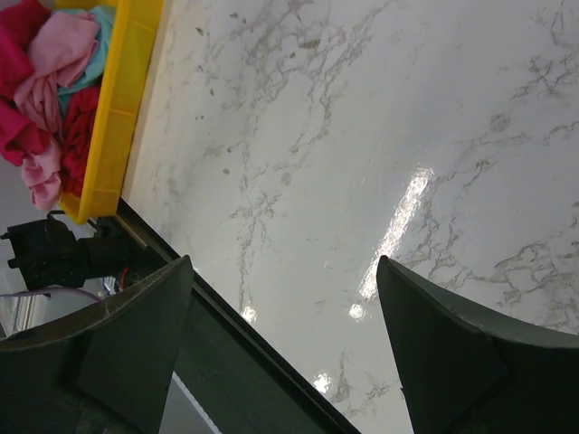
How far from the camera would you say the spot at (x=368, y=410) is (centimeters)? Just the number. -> 31.0
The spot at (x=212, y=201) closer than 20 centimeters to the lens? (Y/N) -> N
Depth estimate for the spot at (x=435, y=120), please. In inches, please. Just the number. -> 10.8
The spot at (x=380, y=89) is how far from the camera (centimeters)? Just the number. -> 30.3
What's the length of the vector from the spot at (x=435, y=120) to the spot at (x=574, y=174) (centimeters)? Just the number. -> 9.8
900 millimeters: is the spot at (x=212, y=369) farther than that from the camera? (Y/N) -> N
